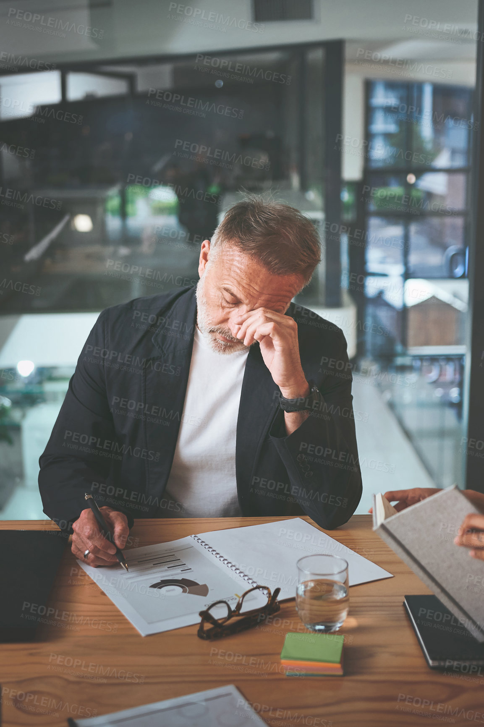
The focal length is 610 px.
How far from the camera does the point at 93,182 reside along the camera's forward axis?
10.3 ft

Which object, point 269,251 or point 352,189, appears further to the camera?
point 352,189

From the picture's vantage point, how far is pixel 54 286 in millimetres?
3182

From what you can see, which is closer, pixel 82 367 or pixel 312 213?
pixel 82 367

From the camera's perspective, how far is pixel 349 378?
150cm

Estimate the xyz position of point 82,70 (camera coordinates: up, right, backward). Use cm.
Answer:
(148, -81, -306)

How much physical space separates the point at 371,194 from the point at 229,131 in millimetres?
982

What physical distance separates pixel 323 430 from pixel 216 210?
212cm

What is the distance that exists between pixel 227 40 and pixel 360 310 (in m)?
1.66

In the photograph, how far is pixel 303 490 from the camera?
1.29m

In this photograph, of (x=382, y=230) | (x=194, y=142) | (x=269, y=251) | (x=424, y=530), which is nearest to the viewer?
(x=424, y=530)

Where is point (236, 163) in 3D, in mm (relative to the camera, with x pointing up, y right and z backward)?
(1043, -31, -3156)

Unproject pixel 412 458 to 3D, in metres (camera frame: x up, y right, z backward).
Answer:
(-0.58, 1.03, -3.67)

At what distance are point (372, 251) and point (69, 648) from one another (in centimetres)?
318

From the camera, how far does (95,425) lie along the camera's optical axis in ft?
4.77

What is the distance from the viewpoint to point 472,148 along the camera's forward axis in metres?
2.24

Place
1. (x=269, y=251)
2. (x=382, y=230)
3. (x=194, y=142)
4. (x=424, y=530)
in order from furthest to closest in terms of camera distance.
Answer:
(x=382, y=230)
(x=194, y=142)
(x=269, y=251)
(x=424, y=530)

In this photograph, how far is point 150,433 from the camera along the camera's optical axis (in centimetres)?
144

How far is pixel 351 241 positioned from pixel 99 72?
64.2 inches

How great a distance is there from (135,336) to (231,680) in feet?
3.03

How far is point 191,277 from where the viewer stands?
3.22 metres

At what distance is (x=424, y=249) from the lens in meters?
3.67
